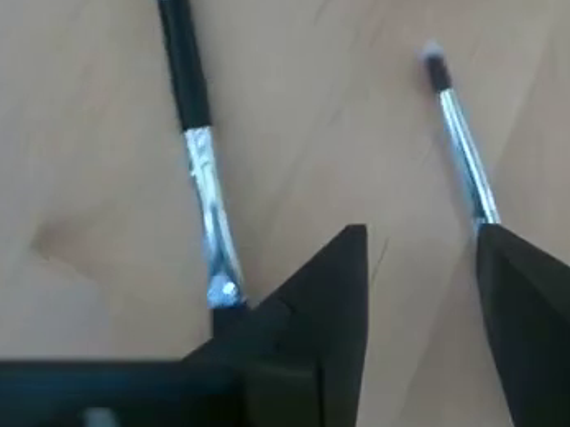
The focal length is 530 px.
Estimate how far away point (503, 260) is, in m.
0.085
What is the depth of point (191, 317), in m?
0.128
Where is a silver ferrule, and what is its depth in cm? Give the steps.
Location: (224, 265)
Edges: (198, 129), (227, 306)
Apparent size = √((227 - 198)² + (306 - 129)²) = 179 px
Actual size ≈ 4.3 cm
Depth = focal length × actual size / apparent size = 530 × 4.3 / 179 = 12.7 cm
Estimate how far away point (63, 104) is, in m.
0.133
